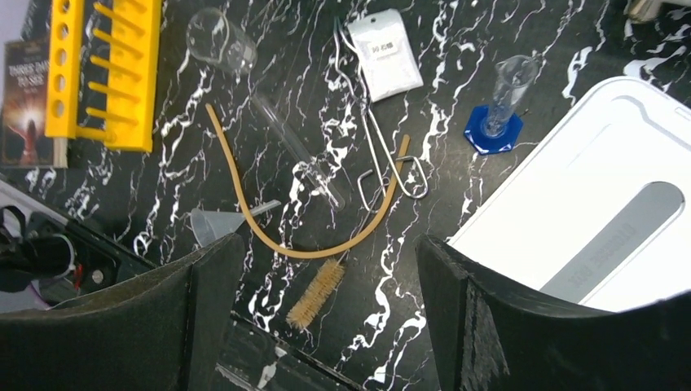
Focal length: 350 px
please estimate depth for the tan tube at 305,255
40.9 centimeters, roughly.
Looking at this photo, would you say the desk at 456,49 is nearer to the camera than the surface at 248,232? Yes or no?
yes
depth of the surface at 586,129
Maybe 33.2 centimeters.
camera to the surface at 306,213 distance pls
Roughly 43.0 centimeters.
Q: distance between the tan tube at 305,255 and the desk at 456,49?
The distance is about 28.3 centimeters.
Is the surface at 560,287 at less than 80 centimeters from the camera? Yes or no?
yes
